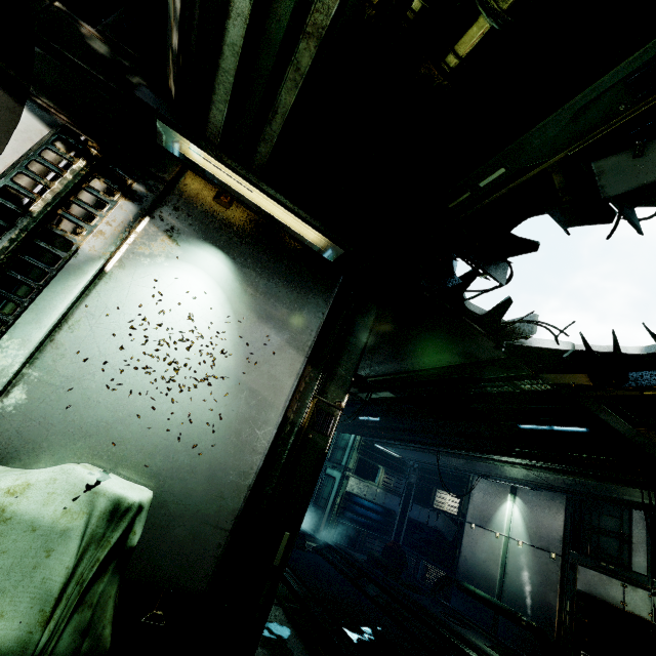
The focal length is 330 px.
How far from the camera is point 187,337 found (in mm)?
2381

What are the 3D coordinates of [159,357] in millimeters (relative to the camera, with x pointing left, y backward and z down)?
(1117, -2174, 194)

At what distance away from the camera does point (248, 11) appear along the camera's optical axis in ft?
5.19

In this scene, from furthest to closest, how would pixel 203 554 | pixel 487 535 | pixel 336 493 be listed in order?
pixel 336 493
pixel 487 535
pixel 203 554

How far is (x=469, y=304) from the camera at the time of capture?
13.9ft

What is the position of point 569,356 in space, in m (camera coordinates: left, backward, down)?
(-2.86, -3.89, 0.33)

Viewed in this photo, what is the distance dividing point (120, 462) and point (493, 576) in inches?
514

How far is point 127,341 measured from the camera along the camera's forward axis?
220 centimetres

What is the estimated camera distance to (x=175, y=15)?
203cm

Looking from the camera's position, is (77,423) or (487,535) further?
(487,535)

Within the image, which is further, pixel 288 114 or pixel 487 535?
pixel 487 535

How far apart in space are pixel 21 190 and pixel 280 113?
1740 millimetres

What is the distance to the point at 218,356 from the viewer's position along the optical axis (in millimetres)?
2455

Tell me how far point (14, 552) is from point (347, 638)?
6167 mm

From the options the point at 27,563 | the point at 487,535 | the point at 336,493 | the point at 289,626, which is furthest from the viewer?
the point at 336,493

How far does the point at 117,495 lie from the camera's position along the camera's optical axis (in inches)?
58.5

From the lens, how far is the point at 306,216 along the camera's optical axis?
2.63m

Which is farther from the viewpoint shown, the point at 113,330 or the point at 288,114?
the point at 113,330

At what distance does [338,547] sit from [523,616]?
6337 mm

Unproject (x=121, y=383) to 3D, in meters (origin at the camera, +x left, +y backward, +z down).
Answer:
(1.29, -2.04, 0.35)

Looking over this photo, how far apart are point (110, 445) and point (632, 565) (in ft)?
39.5

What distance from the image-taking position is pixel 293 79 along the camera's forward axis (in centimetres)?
178

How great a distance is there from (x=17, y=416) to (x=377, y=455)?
1517 centimetres
